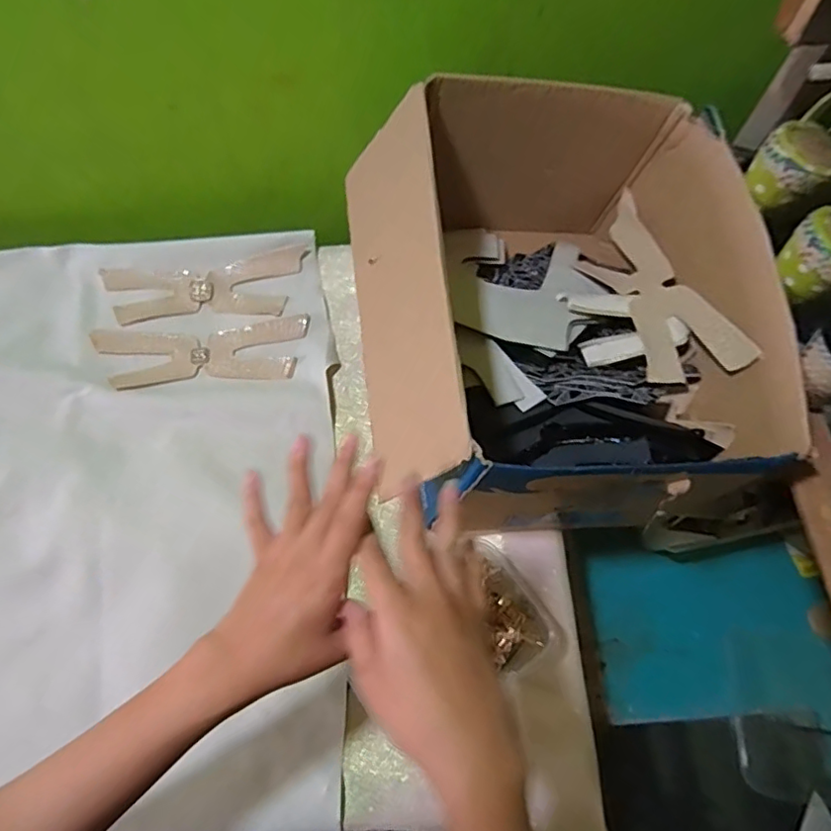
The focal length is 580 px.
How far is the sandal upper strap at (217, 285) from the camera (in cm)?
66.1
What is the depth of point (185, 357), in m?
0.634
